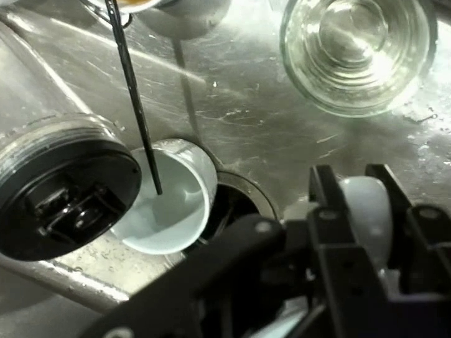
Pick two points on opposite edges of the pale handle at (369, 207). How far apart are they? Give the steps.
True size ≈ 3.0 cm
Edge pixels: (360, 176), (386, 267)
Size in the image = sqrt((386 - 360)^2 + (267 - 176)^2) = 95 px
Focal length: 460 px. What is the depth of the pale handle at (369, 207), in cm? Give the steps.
Distance from the camera = focal length * true size / size in the image = 460 * 3.0 / 95 = 14.5 cm
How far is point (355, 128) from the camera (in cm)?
39.1
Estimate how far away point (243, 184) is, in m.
0.420
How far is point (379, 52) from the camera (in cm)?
34.7
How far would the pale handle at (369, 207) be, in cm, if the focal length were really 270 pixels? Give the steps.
Distance from the camera = focal length * true size / size in the image = 270 * 3.0 / 95 = 8.5 cm
